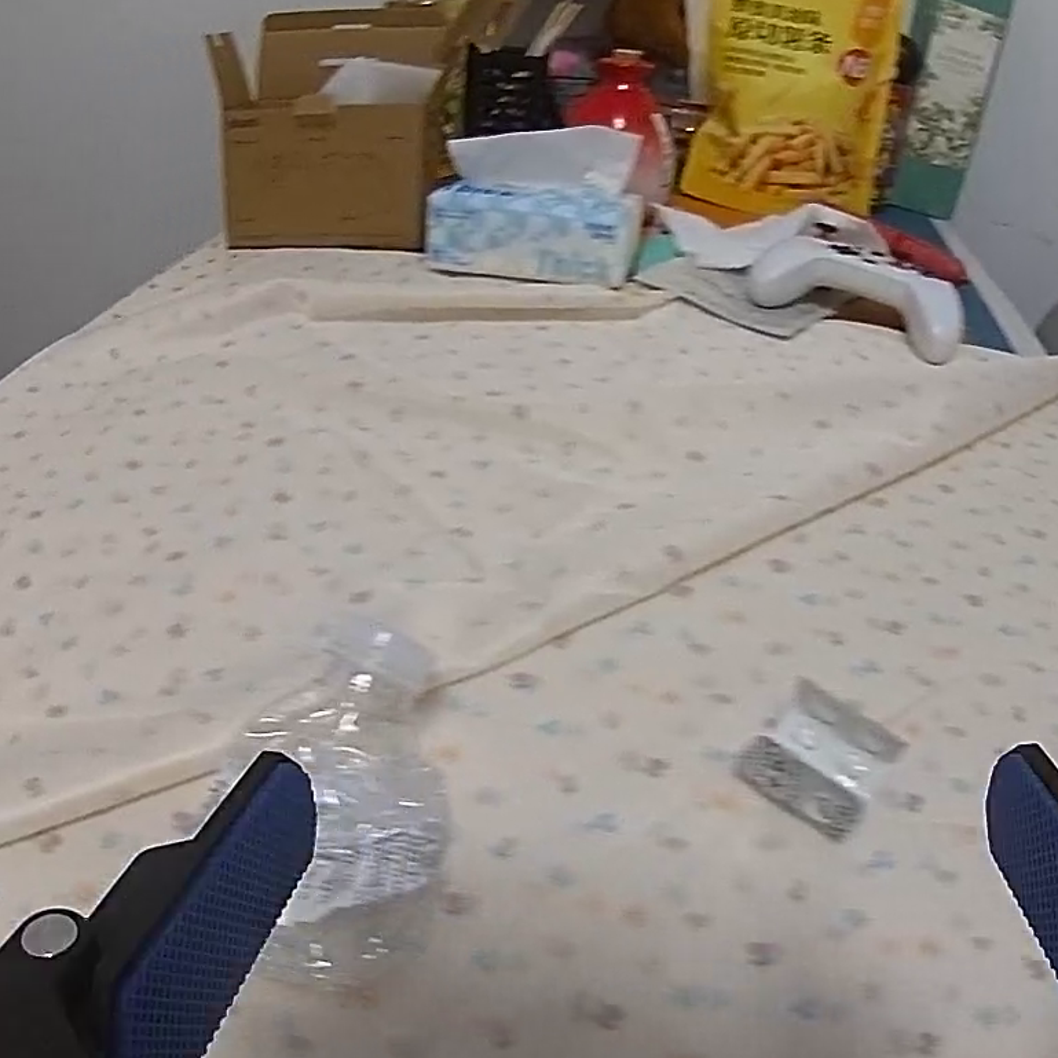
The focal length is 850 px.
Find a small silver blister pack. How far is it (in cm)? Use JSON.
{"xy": [826, 754], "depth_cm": 26.5}
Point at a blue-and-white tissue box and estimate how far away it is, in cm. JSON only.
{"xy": [520, 233], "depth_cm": 53.1}
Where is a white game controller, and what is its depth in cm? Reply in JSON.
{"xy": [802, 263], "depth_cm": 56.5}
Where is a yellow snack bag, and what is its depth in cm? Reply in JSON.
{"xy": [802, 15], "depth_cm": 67.4}
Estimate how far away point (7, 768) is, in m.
0.210
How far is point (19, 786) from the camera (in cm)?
20.4
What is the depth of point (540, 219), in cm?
52.6
